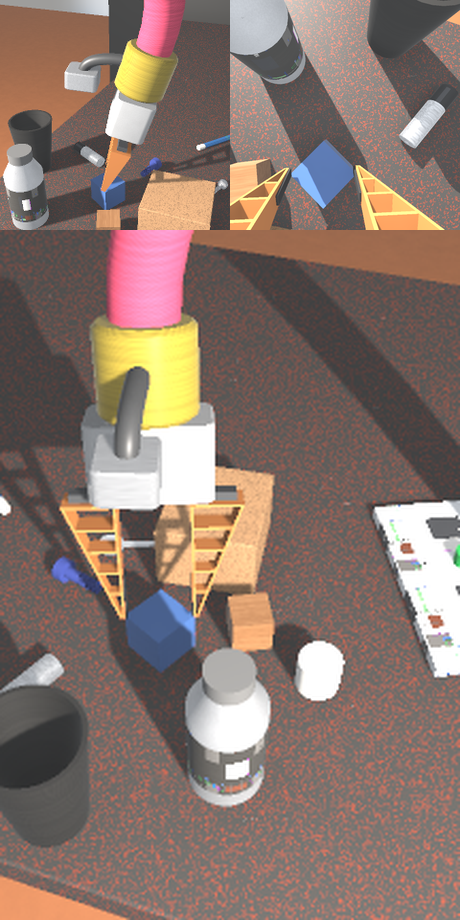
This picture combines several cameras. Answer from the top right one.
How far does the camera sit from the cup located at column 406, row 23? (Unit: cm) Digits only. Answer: 11.8
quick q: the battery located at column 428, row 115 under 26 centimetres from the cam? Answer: Yes.
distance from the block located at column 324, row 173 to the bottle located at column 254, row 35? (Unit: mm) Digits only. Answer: 102
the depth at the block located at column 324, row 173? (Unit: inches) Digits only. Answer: 5.4
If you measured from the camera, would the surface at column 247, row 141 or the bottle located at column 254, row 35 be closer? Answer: bottle located at column 254, row 35
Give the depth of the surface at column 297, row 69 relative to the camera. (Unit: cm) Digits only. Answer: 16.7
